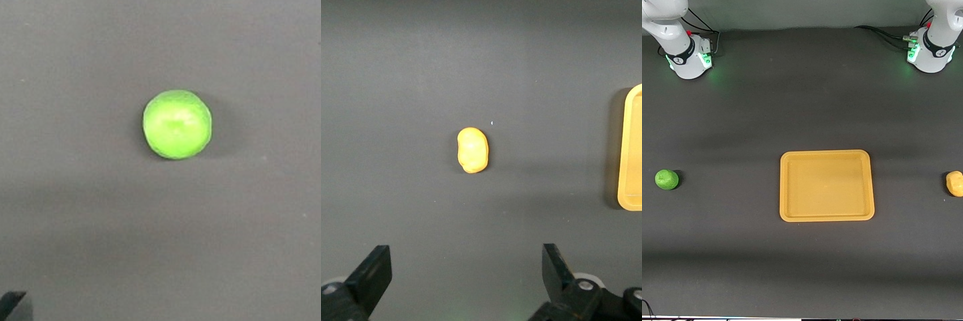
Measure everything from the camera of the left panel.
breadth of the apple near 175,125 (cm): 7.3
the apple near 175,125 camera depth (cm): 52.4
